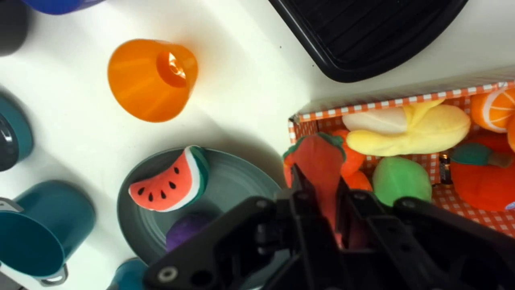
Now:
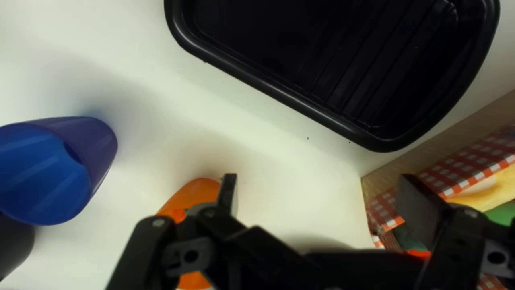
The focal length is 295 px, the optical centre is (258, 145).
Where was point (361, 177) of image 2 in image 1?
[311, 100]
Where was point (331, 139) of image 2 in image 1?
[299, 55]
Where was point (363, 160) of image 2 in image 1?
[318, 85]
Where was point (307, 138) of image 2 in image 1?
[280, 46]
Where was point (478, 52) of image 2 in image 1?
[440, 20]
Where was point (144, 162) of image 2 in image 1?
[138, 10]
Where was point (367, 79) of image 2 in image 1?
[347, 13]
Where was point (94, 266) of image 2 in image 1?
[68, 88]
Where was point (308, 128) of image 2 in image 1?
[284, 37]
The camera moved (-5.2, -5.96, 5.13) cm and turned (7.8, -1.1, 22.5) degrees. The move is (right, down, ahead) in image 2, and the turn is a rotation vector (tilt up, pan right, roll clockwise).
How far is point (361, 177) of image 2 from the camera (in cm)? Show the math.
In image 1: (311, 100)
Lens distortion: small
Corrected for the turn = (311, 100) rotated by (-7.8, 1.1, -22.5) degrees = (303, 122)
Parallax in x = 303 - 361 = -58 px
Pixels from centre = 303 - 258 = 45 px
Depth = (focal length * move right - pixels from centre * move ahead) / parallax = (295 * (-5.2) - 45 * 5.13) / (-58) = (-1534 - 230.85) / (-58) = -1764.85 / (-58) = 30.4 cm
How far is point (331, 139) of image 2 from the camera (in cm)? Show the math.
In image 1: (299, 55)
Lens distortion: small
Corrected for the turn = (299, 55) rotated by (-7.8, 1.1, -22.5) degrees = (274, 87)
Parallax in x = 274 - 331 = -57 px
Pixels from centre = 274 - 258 = 16 px
Depth = (focal length * move right - pixels from centre * move ahead) / parallax = (295 * (-5.2) - 16 * 5.13) / (-57) = (-1534 - 82.08) / (-57) = -1616.08 / (-57) = 28.4 cm
